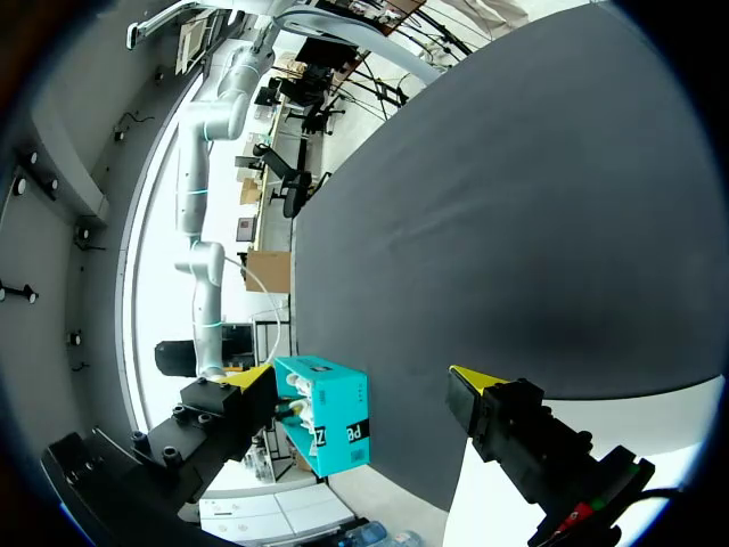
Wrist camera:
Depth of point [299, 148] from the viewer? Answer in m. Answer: Roughly 3.843 m from the viewpoint.
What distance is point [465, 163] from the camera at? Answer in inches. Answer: Point [465, 163] sits about 14.6 in away.
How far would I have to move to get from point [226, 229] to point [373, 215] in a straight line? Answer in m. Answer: I get 3.185 m.
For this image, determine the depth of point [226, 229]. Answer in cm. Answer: About 303.2 cm.
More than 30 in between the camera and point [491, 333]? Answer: no
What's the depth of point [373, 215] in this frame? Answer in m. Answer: 0.612 m or so.
